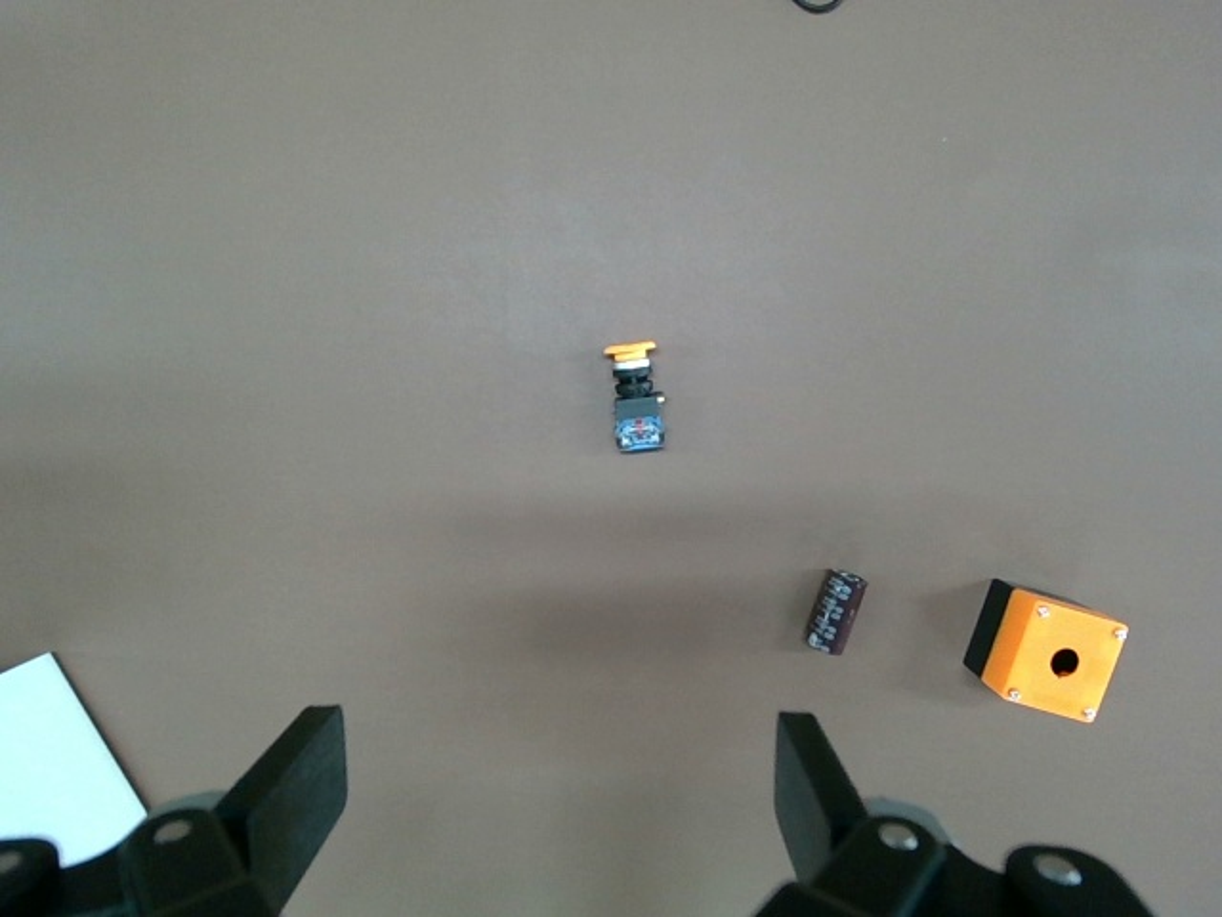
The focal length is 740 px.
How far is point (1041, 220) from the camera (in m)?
0.552
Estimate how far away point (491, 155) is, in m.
0.549
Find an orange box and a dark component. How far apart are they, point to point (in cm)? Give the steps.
Orange box: at (1047, 650), depth ≈ 53.0 cm
Dark component: at (835, 610), depth ≈ 56.3 cm
Gap across the image ≈ 14.7 cm
Depth gap = 56.3 - 53.0 = 3.3 cm
Distance = sqrt(gap across the image^2 + depth gap^2) = sqrt(14.7^2 + 3.3^2) = 15.1 cm
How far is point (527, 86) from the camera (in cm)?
54.3
